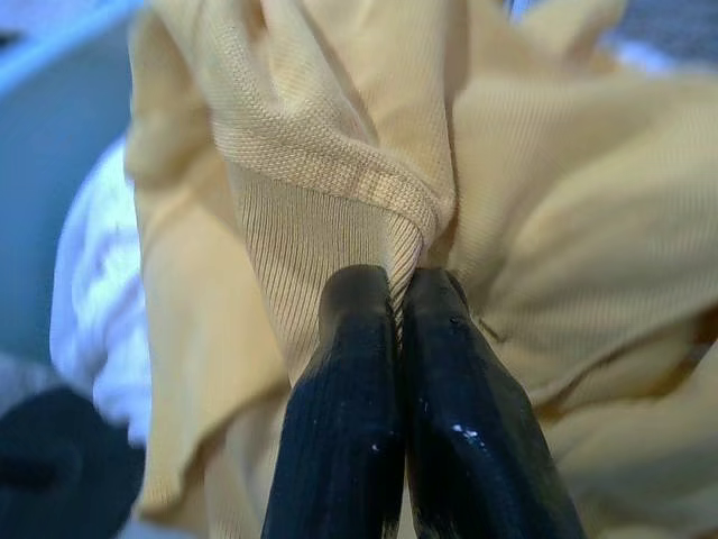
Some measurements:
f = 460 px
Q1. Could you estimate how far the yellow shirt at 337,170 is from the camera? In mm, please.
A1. The depth is 99 millimeters.

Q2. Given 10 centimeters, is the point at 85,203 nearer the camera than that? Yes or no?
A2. no

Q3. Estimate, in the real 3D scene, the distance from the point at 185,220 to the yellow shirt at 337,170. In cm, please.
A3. Somewhere around 8.0 centimeters.

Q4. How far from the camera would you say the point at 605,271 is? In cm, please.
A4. That's 9.3 centimeters.

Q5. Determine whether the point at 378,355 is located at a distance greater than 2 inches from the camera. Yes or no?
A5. yes

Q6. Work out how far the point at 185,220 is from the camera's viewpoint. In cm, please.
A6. 15.7 centimeters from the camera.

